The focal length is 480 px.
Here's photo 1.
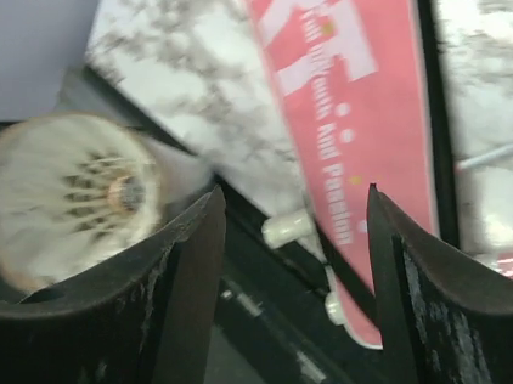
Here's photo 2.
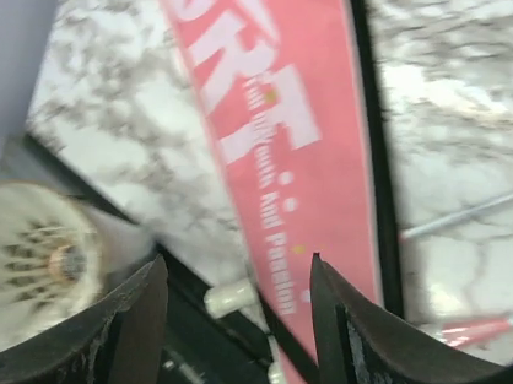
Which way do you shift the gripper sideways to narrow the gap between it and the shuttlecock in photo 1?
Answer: left
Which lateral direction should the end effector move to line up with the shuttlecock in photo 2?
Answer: left
